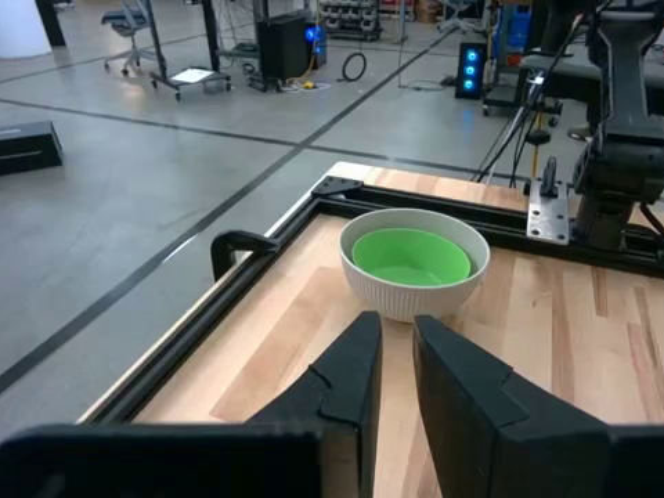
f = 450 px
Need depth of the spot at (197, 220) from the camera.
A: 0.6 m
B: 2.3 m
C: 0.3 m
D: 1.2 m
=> B
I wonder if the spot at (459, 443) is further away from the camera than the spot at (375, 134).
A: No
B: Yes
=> A
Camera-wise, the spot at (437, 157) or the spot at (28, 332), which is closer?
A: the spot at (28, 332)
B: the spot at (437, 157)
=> A
